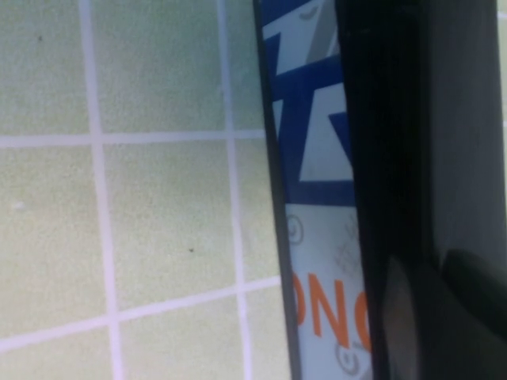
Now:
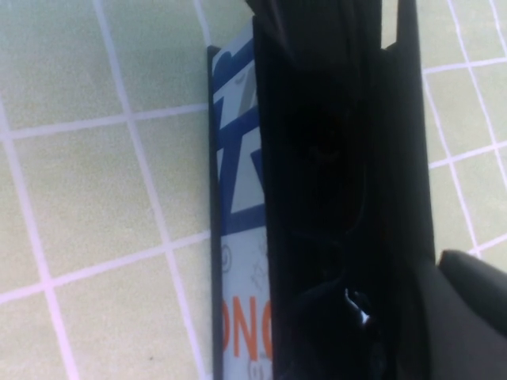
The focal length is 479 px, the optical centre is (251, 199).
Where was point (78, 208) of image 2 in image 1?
[144, 62]
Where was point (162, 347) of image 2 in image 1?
[205, 241]
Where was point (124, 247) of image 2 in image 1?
[185, 121]
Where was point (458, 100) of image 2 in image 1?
out of view
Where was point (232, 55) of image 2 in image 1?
out of view
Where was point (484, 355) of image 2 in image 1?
on the gripper
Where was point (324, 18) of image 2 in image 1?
out of view
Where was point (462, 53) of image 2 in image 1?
out of view
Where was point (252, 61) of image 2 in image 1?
out of view
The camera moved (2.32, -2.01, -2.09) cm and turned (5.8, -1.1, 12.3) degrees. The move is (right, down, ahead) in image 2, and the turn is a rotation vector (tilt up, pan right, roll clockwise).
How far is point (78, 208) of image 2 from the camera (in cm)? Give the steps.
In image 1: (144, 62)
Lens distortion: small
With the camera's turn undone = (144, 62) rotated by (-5.8, 1.1, -12.3) degrees = (135, 137)
Parallax in y = 137 - 208 = -71 px
Pixels from centre = 137 - 199 = -62 px
Depth = (focal length * move down - pixels from centre * move ahead) / parallax = (479 * (-2.01) - (-62) * (-2.09)) / (-71) = (-962.79 - 129.58) / (-71) = -1092.37 / (-71) = 15.4 cm
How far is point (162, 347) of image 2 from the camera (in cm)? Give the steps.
In image 1: (205, 241)
Lens distortion: small
With the camera's turn undone = (205, 241) rotated by (-5.8, 1.1, -12.3) degrees = (229, 298)
Parallax in x = 229 - 162 = 67 px
Pixels from centre = 229 - 251 = -22 px
Depth = (focal length * move right - pixels from centre * move ahead) / parallax = (479 * 2.32 - (-22) * (-2.09)) / 67 = (1111.28 - 45.98) / 67 = 1065.3 / 67 = 15.9 cm
